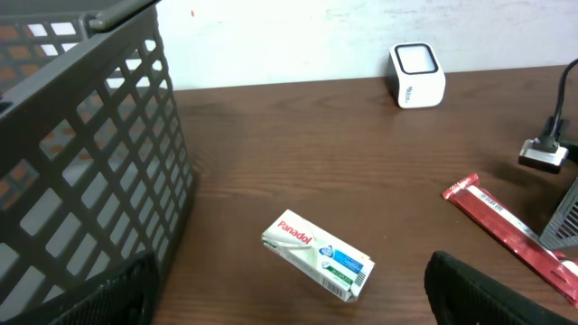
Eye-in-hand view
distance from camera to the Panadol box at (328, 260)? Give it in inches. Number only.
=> 12.9
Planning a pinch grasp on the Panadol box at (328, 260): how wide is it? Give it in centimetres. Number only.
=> 5.2
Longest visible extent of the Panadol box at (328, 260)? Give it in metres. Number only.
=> 0.127
